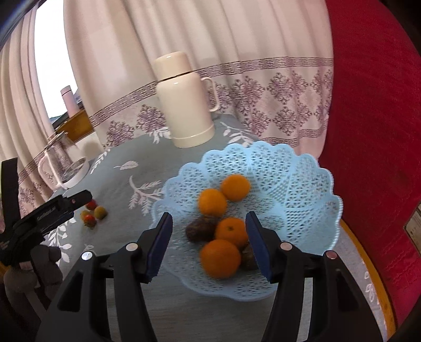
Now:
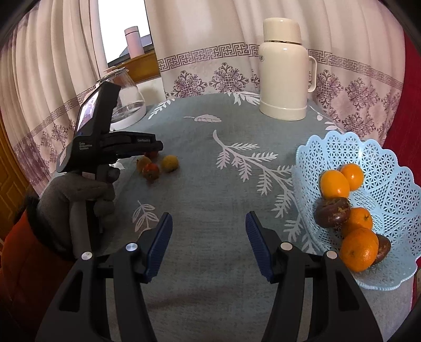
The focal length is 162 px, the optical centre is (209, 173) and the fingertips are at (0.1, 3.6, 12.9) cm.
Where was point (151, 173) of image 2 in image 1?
[88, 222]
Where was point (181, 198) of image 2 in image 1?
[106, 237]
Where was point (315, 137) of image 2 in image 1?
[189, 164]
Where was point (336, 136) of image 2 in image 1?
[216, 154]
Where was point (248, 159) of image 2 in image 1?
[150, 196]
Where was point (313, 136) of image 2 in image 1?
[187, 164]
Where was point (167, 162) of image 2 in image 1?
[97, 212]
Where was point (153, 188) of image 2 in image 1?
[92, 233]
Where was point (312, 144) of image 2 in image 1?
[186, 172]
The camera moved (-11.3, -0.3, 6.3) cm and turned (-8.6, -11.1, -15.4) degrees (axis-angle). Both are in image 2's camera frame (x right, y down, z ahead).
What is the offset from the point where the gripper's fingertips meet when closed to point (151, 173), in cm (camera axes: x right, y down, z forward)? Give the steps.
In image 1: (88, 222)
Lens distortion: too large to triangulate
Estimated depth ~ 23.5 cm
Right of the camera ~ -8.8 cm
Down from the camera ~ 0.0 cm
From the fingertips = (right, down, depth) - fingertips = (-8.8, 0.0, 23.5) - (0.1, 3.6, 12.9) = (-8.9, -3.6, 10.6) cm
Would the fingertips close on that exact spot? no
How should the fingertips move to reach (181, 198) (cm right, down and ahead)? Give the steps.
In image 1: (106, 237)
Lens distortion: too large to triangulate
Estimated depth ~ 20.7 cm
Right of the camera = (x - centre x) * depth / focal length = (181 - 209) * 20.7 / 162 = -3.6 cm
Down from the camera = (y - centre y) * depth / focal length = (198 - 173) * 20.7 / 162 = 3.2 cm
From the fingertips = (right, down, depth) - fingertips = (-3.6, 3.2, 20.7) - (0.1, 3.6, 12.9) = (-3.7, -0.4, 7.8) cm
Would the fingertips close on that exact spot? no
